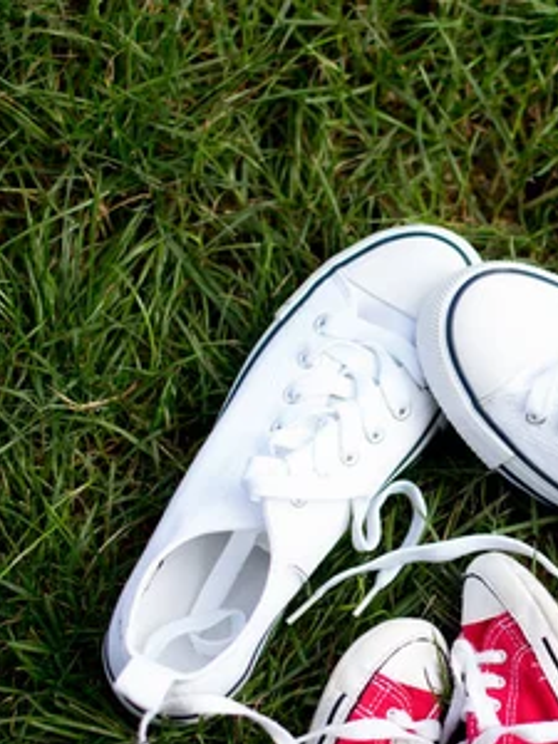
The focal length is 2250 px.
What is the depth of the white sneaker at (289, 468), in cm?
103.6
